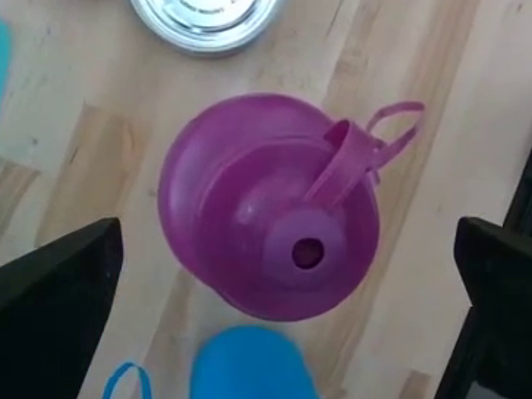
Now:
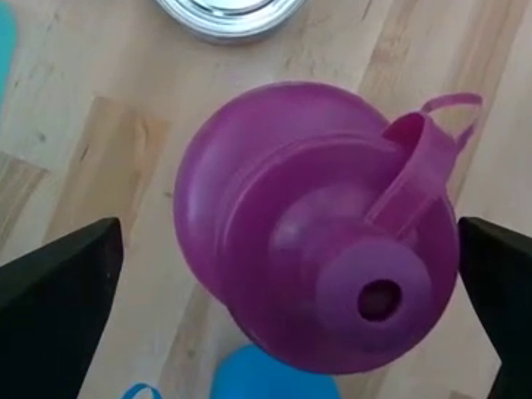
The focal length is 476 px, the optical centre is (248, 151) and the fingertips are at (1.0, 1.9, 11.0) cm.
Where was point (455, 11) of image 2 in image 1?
[409, 27]
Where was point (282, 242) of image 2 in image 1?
[242, 219]
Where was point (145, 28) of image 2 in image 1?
[130, 43]
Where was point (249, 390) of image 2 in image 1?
[226, 368]
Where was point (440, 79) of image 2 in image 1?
[396, 89]
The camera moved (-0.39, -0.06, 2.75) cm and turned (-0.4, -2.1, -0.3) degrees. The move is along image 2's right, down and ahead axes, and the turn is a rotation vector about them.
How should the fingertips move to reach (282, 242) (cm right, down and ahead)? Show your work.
Same point in image 1: (242, 219)
Lens distortion: small
With the camera's turn undone = (242, 219) rotated by (0.4, 2.1, 0.3) degrees = (259, 216)
Disparity in y = 216 - 242 = -26 px
Pixels from centre = 216 - 151 = 65 px
Depth = (focal length · move down - pixels from centre · move ahead) / disparity = (476 · (-0.06) - 65 · 2.75) / (-26) = (-28.56 - 178.75) / (-26) = -207.31 / (-26) = 8.0 cm
Right of the camera = (x - centre x) · depth / focal length = (282 - 248) · 8.0 / 476 = 0.6 cm
Down from the camera = (y - centre y) · depth / focal length = (242 - 151) · 8.0 / 476 = 1.5 cm
Offset = (right, down, depth) - fingertips = (0.6, 1.5, 8.0) - (1.0, 1.9, 11.0) = (-0.4, -0.4, -3.0) cm
Between the fingers? maybe
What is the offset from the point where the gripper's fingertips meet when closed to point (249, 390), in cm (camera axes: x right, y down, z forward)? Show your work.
Same point in image 1: (226, 368)
Lens distortion: small
With the camera's turn undone = (226, 368) rotated by (0.4, 2.1, 0.3) degrees = (242, 364)
Disparity in y = 364 - 390 = -26 px
Pixels from centre = 364 - 151 = 213 px
Depth = (focal length · move down - pixels from centre · move ahead) / disparity = (476 · (-0.06) - 213 · 2.75) / (-26) = (-28.56 - 585.75) / (-26) = -614.31 / (-26) = 23.6 cm
Right of the camera = (x - centre x) · depth / focal length = (249 - 248) · 23.6 / 476 = 0.0 cm
Down from the camera = (y - centre y) · depth / focal length = (390 - 151) · 23.6 / 476 = 11.8 cm
Offset = (right, down, depth) - fingertips = (0.0, 11.8, 23.6) - (1.0, 1.9, 11.0) = (-1.0, 9.9, 12.6) cm
Between the fingers? no
